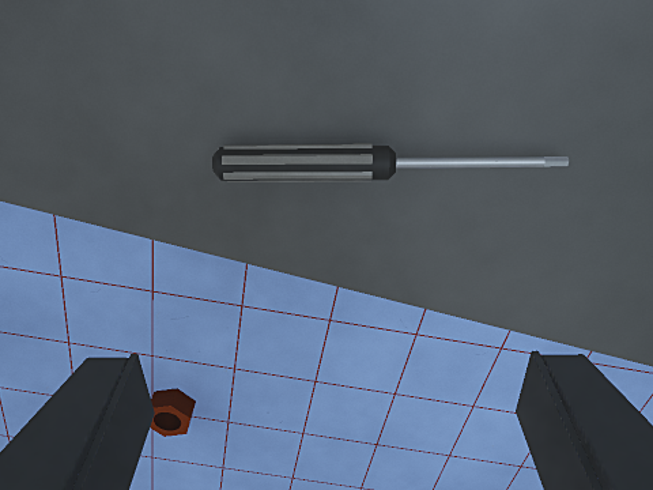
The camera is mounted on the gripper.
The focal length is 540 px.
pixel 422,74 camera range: 21.4 cm.
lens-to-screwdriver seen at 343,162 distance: 22.0 cm.
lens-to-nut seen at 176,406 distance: 31.3 cm.
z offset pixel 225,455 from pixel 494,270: 9.1 cm.
